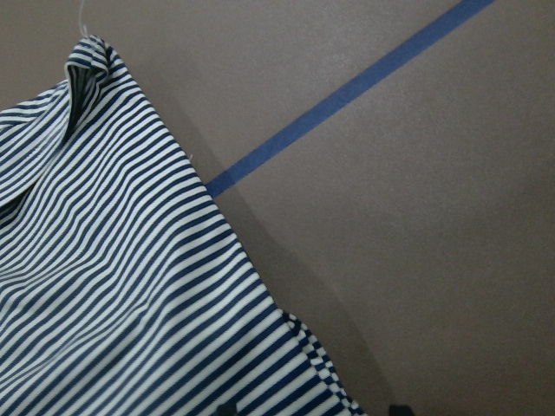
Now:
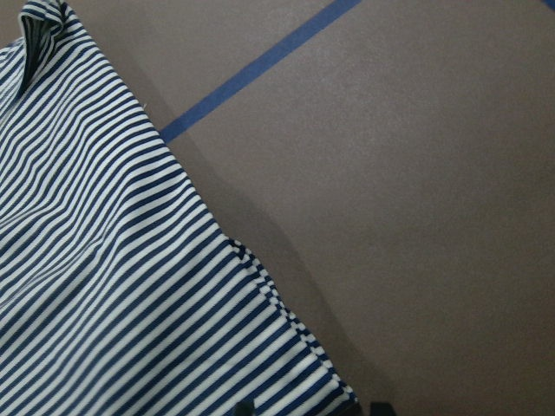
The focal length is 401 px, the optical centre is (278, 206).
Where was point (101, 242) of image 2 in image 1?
[145, 308]
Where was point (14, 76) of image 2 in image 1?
[58, 122]
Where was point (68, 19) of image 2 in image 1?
[114, 64]
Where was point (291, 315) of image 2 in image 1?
[354, 406]
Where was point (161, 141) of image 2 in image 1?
[209, 198]
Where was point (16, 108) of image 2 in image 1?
[59, 156]
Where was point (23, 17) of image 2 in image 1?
[70, 67]
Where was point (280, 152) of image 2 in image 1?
[338, 213]
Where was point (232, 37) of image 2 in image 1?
[284, 85]
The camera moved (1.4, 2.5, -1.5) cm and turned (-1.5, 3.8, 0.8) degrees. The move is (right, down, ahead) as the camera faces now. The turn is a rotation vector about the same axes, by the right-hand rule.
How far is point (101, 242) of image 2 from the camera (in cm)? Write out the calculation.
Same point in image 1: (145, 308)
Lens distortion: small
Without the rotation = (145, 308) rotated by (1.5, -3.8, -0.8) degrees = (117, 301)
Shift in y = 301 − 242 = 59 px
Pixels from centre = 301 − 206 = 95 px
Depth = (focal length × move down − pixels from centre × move ahead) ÷ shift = (401 × 2.5 − 95 × (-1.5)) ÷ 59 = (1002.5 − (-142.5)) ÷ 59 = 1145 ÷ 59 = 19.4 cm
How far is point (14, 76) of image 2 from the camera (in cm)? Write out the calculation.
Same point in image 1: (58, 122)
Lens distortion: small
Without the rotation = (58, 122) rotated by (1.5, -3.8, -0.8) degrees = (19, 111)
Shift in y = 111 − 76 = 35 px
Pixels from centre = 111 − 206 = -95 px
Depth = (focal length × move down − pixels from centre × move ahead) ÷ shift = (401 × 2.5 − (-95) × (-1.5)) ÷ 35 = (1002.5 − 142.5) ÷ 35 = 860 ÷ 35 = 24.6 cm
